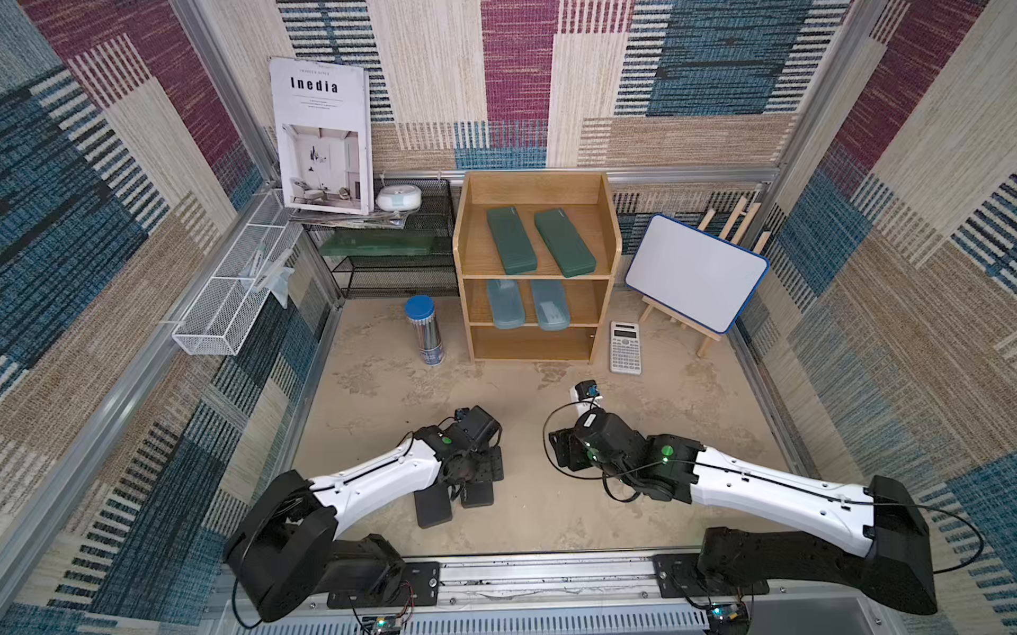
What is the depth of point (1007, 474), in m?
0.545
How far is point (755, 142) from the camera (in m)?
0.923
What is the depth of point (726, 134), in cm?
90.8
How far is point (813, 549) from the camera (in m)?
0.522
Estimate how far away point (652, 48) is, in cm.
77.2
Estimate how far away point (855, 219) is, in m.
0.771
